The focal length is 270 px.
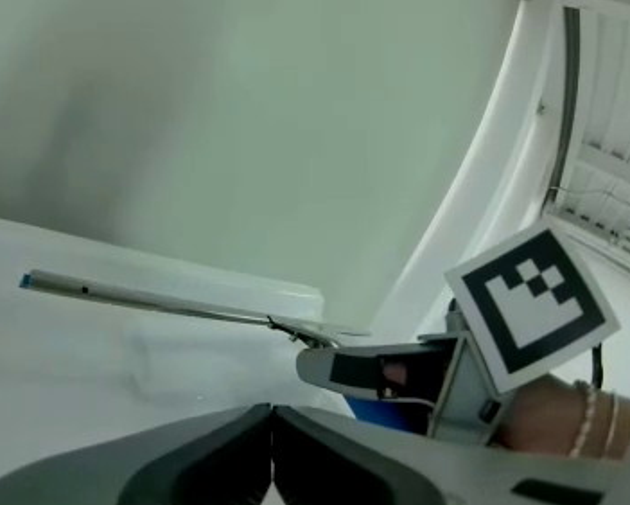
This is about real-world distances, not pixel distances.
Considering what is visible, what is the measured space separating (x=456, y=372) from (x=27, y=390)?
0.232m

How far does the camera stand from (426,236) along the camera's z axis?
1.154m

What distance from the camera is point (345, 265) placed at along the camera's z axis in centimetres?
84.6

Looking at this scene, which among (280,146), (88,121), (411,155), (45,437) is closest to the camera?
(45,437)

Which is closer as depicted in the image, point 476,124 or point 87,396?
point 87,396

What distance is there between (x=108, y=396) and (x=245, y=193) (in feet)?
1.380

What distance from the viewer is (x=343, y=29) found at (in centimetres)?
47.2

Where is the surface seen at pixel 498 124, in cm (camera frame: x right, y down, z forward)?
(80.8, -55.6, 105.6)

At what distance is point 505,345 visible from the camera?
107 millimetres

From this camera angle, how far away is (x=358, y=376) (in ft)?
0.523

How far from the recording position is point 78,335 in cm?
14.4

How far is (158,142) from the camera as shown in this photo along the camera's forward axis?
1.148ft

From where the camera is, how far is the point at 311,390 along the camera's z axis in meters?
0.263

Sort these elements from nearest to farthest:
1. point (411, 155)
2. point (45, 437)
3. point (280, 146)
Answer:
point (45, 437) → point (280, 146) → point (411, 155)

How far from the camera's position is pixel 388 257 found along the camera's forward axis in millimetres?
1023

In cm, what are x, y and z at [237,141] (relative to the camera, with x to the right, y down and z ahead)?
(-12.8, -19.4, 43.9)

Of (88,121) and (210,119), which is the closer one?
(88,121)

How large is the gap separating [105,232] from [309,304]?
337mm

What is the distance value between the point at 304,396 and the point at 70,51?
49.8 centimetres

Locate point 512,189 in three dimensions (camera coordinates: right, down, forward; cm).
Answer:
(94.4, -30.5, 117.9)

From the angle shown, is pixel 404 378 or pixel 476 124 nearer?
pixel 404 378

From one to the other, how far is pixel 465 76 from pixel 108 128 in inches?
43.64

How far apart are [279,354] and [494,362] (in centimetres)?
22.2
